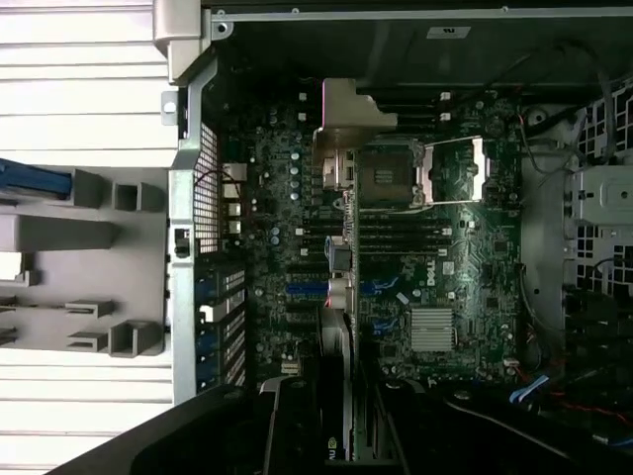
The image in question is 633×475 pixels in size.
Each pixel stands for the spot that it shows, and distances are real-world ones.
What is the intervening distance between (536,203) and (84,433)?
56.0 cm

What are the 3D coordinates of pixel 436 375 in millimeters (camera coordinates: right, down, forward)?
(126, 139, 404)

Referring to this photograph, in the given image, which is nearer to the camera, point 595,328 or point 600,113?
point 595,328

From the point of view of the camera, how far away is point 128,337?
0.410 m

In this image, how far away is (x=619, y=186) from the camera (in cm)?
31.8

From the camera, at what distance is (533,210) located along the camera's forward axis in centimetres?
41.1

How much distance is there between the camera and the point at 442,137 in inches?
15.75

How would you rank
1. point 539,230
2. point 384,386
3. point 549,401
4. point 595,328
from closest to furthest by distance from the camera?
point 384,386 → point 595,328 → point 549,401 → point 539,230

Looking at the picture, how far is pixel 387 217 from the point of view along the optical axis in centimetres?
40.3

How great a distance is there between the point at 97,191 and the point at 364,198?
0.952ft

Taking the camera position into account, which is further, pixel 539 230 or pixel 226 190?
pixel 539 230

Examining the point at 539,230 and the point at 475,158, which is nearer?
the point at 475,158

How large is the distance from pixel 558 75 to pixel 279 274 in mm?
333

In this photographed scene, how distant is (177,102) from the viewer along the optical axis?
0.275 meters

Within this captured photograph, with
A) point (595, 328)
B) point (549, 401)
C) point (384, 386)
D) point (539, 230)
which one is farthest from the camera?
point (539, 230)

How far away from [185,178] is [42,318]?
30.2 centimetres

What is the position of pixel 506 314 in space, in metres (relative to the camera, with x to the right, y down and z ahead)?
(0.198, 0.075, 0.401)

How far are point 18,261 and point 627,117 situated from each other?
0.615 m

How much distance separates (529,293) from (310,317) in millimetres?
236

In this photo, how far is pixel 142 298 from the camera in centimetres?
42.8

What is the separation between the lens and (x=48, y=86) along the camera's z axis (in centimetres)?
43.4

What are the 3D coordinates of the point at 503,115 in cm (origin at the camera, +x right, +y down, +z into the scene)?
(19.4, -13.1, 39.8)

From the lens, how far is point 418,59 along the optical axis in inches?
13.38
